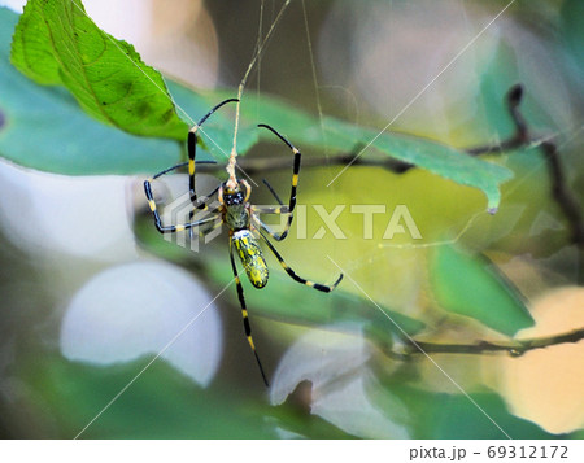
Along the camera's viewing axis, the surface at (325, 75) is 16.2 cm out.
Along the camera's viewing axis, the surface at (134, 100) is 10.3 cm out.
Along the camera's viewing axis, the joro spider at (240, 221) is 14.7 cm out.
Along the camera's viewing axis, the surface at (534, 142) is 14.4 cm out.
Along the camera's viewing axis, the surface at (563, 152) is 15.4 cm out.
